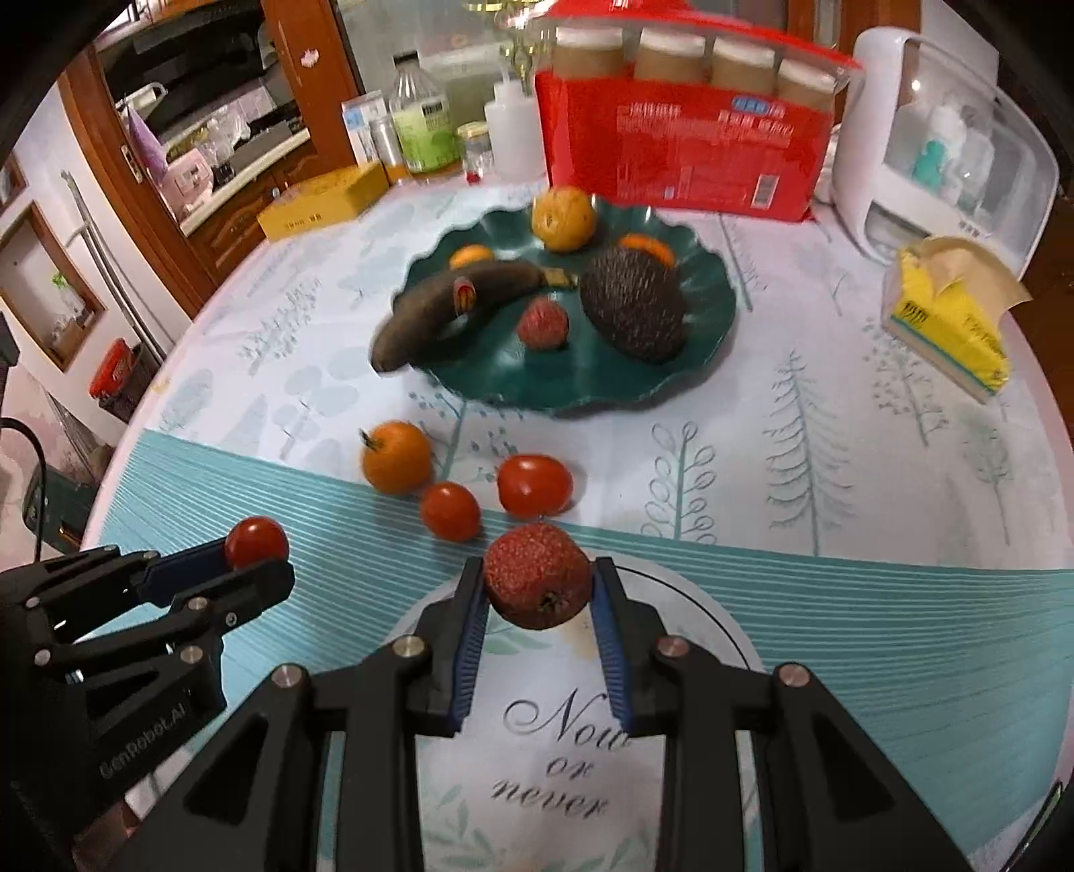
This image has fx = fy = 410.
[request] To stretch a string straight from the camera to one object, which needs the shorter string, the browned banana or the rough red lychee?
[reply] The rough red lychee.
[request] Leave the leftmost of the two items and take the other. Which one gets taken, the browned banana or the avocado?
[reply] The avocado.
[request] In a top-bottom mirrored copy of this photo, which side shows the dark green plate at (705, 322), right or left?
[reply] Right.
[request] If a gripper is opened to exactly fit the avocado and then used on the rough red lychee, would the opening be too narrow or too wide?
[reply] Too wide.
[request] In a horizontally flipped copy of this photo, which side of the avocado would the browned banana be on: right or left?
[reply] Right.
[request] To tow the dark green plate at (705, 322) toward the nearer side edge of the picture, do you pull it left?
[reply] No.
